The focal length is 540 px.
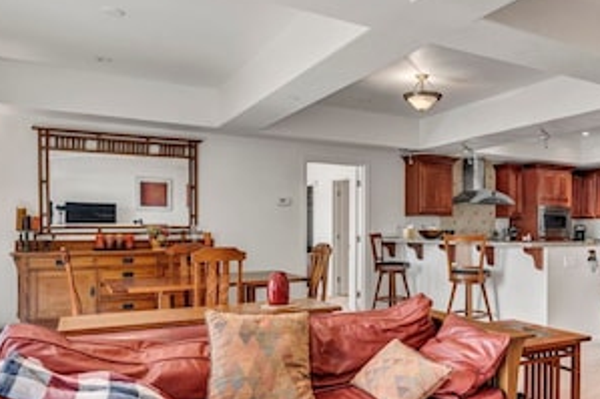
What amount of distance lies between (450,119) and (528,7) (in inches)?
141

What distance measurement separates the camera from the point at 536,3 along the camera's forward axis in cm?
305

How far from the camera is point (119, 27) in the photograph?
14.4ft

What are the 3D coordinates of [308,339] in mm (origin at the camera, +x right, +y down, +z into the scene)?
(55, 637, 2447)

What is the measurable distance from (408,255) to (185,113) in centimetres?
321

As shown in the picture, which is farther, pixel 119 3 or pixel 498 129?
pixel 498 129

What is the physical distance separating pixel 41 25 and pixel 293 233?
3.41 meters

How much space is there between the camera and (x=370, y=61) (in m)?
3.75

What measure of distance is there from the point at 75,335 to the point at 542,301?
4103mm

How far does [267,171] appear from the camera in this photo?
6835 mm

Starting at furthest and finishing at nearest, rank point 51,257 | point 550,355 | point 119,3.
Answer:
1. point 51,257
2. point 119,3
3. point 550,355

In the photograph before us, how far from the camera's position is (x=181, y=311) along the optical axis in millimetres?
3357

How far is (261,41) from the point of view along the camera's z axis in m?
4.53

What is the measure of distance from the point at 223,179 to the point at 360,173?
6.15 feet

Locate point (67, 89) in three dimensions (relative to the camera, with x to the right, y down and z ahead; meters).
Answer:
(-1.99, -0.96, 5.56)

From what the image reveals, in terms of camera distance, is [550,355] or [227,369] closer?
[227,369]

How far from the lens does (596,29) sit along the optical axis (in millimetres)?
3258

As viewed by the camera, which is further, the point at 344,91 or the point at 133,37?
the point at 344,91

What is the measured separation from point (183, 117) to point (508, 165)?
16.2 feet

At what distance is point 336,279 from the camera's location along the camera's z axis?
887 cm

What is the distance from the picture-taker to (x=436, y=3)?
272 centimetres

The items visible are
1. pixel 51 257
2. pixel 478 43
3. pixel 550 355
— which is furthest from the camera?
pixel 51 257

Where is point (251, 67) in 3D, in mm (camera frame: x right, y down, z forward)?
(-351, -1137, 5021)
